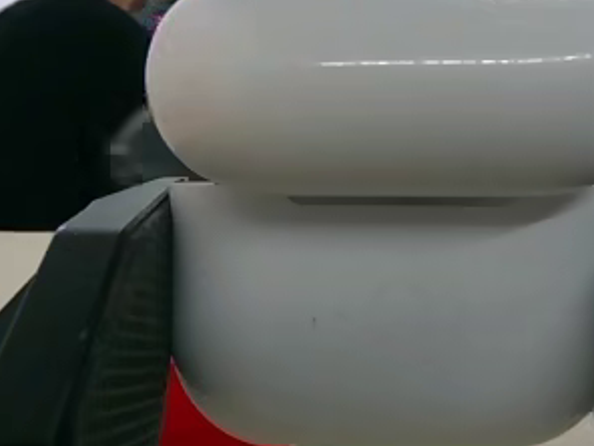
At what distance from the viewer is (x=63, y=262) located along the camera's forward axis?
77mm

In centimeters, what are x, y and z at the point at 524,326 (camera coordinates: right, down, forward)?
(2.4, 1.1, 8.4)

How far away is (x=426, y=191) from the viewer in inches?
3.26

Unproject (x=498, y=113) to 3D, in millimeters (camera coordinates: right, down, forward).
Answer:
(20, -11, 76)

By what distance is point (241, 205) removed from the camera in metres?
0.089

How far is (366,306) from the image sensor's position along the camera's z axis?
0.085 m

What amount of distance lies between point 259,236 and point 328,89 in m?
0.019

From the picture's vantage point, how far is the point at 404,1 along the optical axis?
0.080 m

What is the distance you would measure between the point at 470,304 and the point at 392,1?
33 mm

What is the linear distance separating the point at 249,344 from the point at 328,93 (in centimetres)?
2.9

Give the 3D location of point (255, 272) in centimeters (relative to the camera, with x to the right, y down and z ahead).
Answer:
(-0.4, 0.5, 8.7)

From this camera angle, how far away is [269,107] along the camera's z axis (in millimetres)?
78

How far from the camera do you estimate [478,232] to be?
0.085 meters

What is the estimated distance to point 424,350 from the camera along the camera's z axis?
0.279 ft

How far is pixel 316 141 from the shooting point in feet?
0.257

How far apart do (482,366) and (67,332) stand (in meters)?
0.043

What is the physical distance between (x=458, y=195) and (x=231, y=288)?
2.7 centimetres
